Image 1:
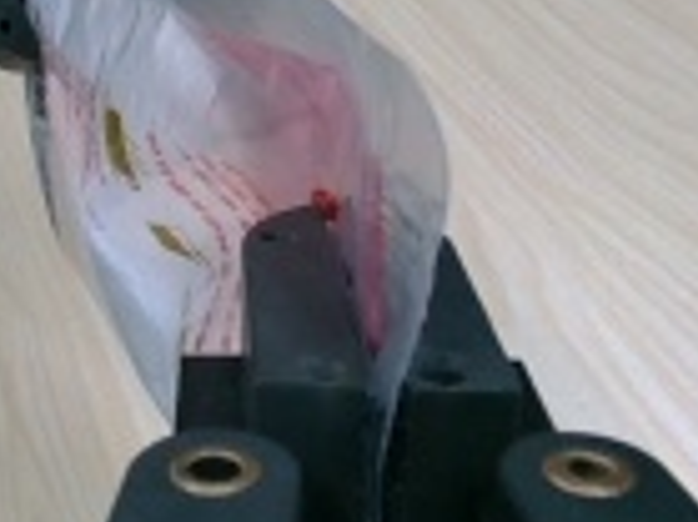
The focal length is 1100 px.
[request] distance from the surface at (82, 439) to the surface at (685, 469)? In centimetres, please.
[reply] 18.8
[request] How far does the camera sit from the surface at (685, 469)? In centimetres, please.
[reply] 33.5
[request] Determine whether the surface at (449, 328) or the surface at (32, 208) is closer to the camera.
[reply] surface at (449, 328)
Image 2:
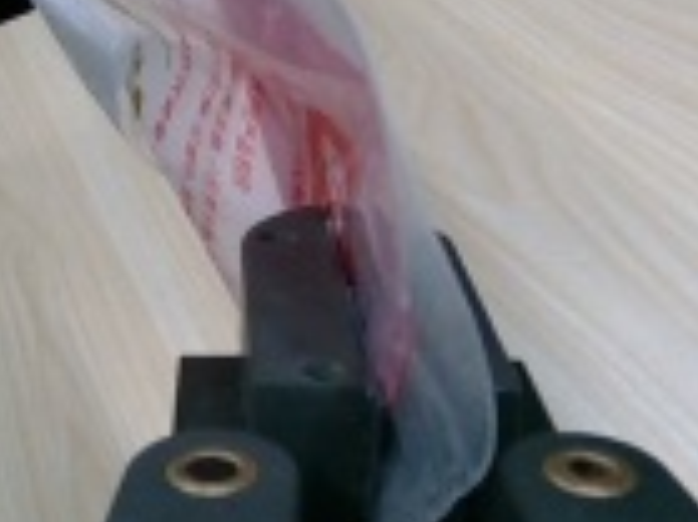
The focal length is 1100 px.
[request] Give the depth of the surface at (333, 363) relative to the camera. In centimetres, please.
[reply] 8.4
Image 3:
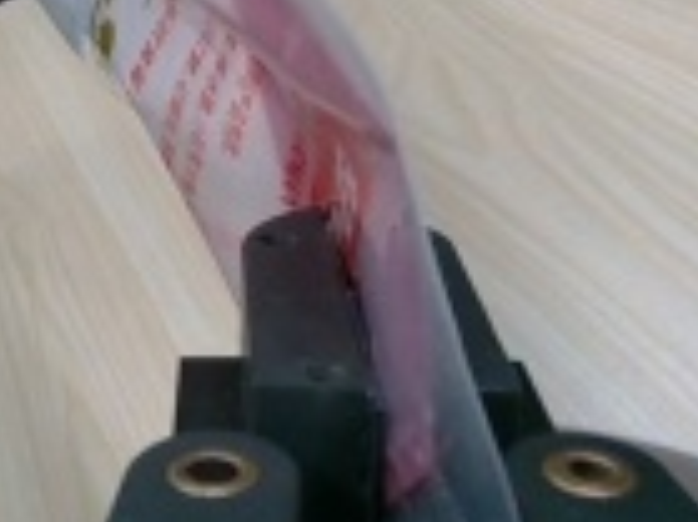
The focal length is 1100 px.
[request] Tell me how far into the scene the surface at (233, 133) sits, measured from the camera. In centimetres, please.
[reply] 12.3
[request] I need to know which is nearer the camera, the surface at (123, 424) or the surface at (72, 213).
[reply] surface at (123, 424)
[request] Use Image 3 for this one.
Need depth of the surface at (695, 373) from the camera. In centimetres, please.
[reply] 31.3
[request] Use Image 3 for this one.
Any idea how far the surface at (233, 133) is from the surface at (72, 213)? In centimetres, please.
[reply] 32.4
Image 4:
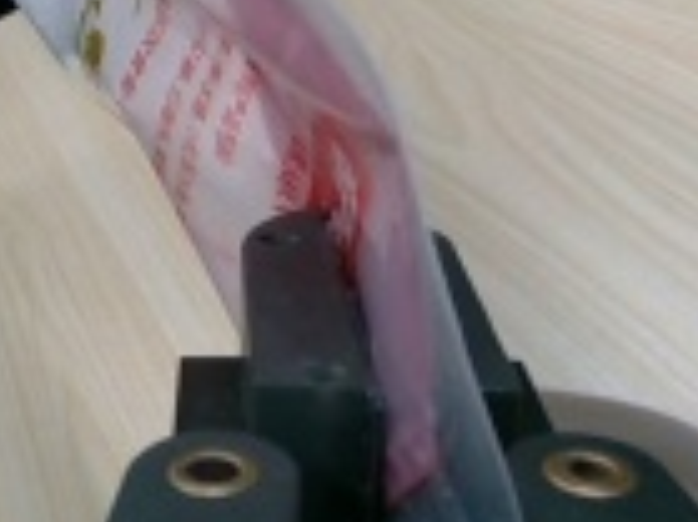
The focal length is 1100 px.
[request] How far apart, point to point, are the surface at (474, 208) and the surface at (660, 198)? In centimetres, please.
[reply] 6.0
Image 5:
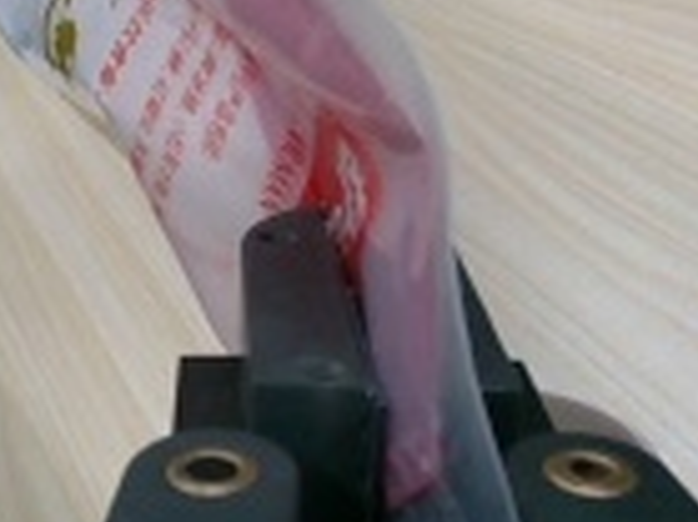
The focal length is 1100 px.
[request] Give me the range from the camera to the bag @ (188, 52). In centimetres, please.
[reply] 13.2
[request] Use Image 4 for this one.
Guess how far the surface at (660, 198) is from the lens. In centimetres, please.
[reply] 36.4
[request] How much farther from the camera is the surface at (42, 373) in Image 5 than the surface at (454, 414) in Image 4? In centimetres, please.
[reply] 29.4
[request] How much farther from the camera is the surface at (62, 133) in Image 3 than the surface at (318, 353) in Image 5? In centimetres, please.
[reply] 39.3
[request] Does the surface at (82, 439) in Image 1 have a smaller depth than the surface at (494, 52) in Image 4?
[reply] Yes.
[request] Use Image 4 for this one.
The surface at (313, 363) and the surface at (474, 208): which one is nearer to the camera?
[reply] surface at (313, 363)
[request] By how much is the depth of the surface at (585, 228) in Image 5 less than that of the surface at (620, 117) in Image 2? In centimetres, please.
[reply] 5.6
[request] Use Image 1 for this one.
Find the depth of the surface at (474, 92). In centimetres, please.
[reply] 48.7
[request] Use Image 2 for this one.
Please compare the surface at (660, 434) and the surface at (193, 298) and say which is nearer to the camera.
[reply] surface at (660, 434)
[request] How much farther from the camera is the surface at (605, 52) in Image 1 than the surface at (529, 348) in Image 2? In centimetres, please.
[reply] 16.3
